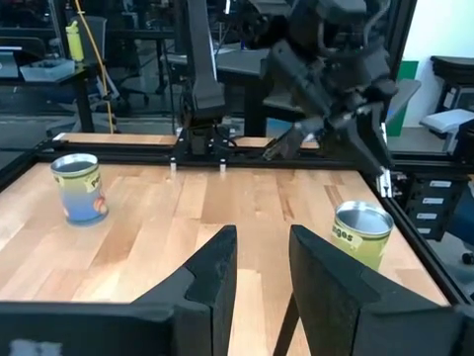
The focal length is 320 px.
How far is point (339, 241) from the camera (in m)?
0.387
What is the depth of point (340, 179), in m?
0.673
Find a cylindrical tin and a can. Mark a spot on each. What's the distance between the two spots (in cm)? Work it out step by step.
Cylindrical tin: at (363, 222), depth ≈ 37.9 cm
Can: at (74, 167), depth ≈ 49.9 cm
Offset in the image plane ≈ 41.0 cm
Depth offset = 49.9 − 37.9 = 12.0 cm
Straight-line distance = √(offset in the image plane² + depth offset²) = √(41.0² + 12.0²) = 42.7 cm
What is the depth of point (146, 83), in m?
3.562
